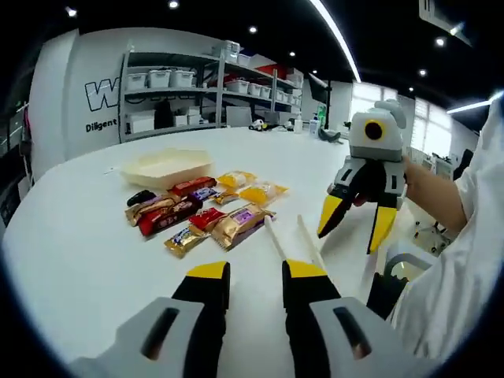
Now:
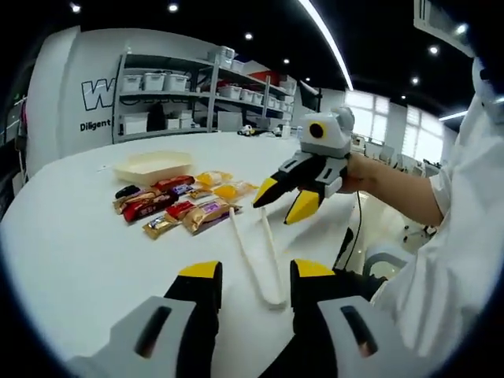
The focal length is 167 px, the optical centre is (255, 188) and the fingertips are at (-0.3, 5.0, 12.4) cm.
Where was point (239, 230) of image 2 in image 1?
[280, 242]
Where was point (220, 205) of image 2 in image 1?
[253, 213]
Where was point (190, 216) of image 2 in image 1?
[221, 227]
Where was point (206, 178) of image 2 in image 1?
[229, 179]
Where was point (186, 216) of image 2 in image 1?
[215, 228]
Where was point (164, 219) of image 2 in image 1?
[189, 232]
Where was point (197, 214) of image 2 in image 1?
[229, 226]
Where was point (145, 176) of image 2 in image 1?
[160, 180]
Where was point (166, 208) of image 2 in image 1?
[189, 217]
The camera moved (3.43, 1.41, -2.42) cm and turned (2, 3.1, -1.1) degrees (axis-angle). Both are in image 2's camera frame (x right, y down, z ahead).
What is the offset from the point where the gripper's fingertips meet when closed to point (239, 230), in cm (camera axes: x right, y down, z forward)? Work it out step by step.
Match in image 1: (280, 242)
Lens distortion: small
Without the rotation = (280, 242) rotated by (-2, -3.1, 1.1) degrees = (270, 249)
Parallax in x = 270 - 239 = 31 px
Pixels from centre = 270 - 255 = 15 px
Depth = (focal length * move right - pixels from centre * move ahead) / parallax = (167 * 3.43 - 15 * (-2.42)) / 31 = (572.81 - (-36.3)) / 31 = 609.11 / 31 = 19.6 cm
Right of the camera = (x - centre x) * depth / focal length = (239 - 255) * 19.6 / 167 = -1.9 cm
Down from the camera = (y - centre y) * depth / focal length = (230 - 188) * 19.6 / 167 = 4.9 cm
Offset = (right, down, depth) - fingertips = (-1.9, 4.9, 19.6) - (-0.3, 5.0, 12.4) = (-1.6, -0.1, 7.2) cm
Would the fingertips close on that exact spot? no
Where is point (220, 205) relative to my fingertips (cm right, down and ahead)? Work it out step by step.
Match in image 1: (253, 213)
Lens distortion: too large to triangulate
Depth by eye: about 22.7 cm
Right of the camera = (x - centre x) * depth / focal length = (220 - 255) * 22.7 / 167 = -4.8 cm
Down from the camera = (y - centre y) * depth / focal length = (205 - 188) * 22.7 / 167 = 2.3 cm
Offset = (right, down, depth) - fingertips = (-4.8, 2.3, 22.7) - (-0.3, 5.0, 12.4) = (-4.5, -2.7, 10.3) cm
Would the fingertips close on that exact spot? no
